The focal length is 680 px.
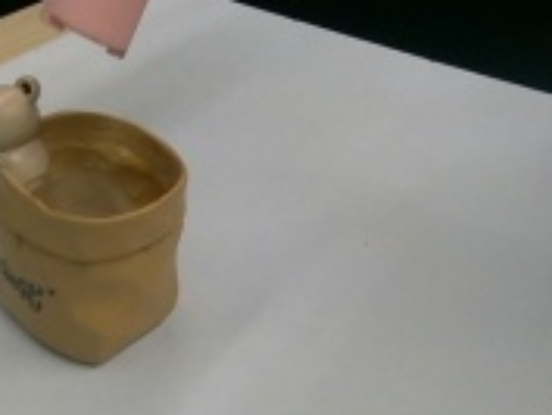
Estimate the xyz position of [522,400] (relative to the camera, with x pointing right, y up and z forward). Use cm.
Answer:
(10.4, -8.3, 30.4)

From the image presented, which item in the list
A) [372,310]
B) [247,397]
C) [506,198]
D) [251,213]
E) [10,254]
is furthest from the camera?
[506,198]

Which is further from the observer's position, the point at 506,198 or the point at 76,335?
the point at 506,198

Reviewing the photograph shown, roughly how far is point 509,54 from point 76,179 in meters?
0.673

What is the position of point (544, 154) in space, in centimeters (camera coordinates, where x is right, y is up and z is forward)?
(17.7, 3.5, 48.8)

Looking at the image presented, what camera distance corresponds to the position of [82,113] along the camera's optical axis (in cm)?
28.0

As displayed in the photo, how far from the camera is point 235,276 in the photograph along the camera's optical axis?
1.093 ft

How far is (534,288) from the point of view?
1.213ft

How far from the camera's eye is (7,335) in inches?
10.81

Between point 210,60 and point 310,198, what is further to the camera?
point 210,60

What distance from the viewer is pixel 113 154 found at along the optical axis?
286 mm

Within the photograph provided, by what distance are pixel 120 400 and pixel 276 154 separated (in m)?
0.211

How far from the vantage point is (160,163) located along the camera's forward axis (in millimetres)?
276

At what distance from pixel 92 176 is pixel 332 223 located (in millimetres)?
146

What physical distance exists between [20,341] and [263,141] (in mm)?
219

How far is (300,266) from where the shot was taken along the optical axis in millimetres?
348

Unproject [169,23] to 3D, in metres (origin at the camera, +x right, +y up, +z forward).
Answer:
(-0.091, 0.155, 0.573)

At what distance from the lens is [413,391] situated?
0.296m

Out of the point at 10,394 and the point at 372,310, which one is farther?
the point at 372,310

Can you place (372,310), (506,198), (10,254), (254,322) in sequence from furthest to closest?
(506,198) > (372,310) > (254,322) > (10,254)

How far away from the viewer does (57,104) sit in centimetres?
43.8

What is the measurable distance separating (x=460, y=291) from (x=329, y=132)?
15.5cm

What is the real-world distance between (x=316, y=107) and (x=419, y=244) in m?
0.150
